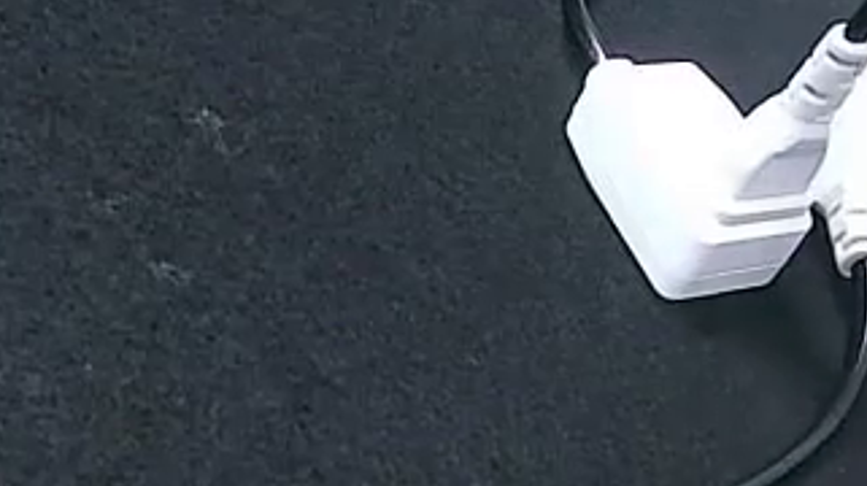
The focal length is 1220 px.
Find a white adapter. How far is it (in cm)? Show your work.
Position in the image: (700, 184)
Edges: (719, 88), (747, 288)
Size in pixels = √((747 − 719)² + (288 − 88)²) = 202 px
Actual size ≈ 4.0 cm
Depth = focal length × actual size ÷ size in pixels = 1220 × 4.0 ÷ 202 = 24.2 cm
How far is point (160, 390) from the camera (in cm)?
18.6
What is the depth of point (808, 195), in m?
0.232
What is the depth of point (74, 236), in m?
0.198
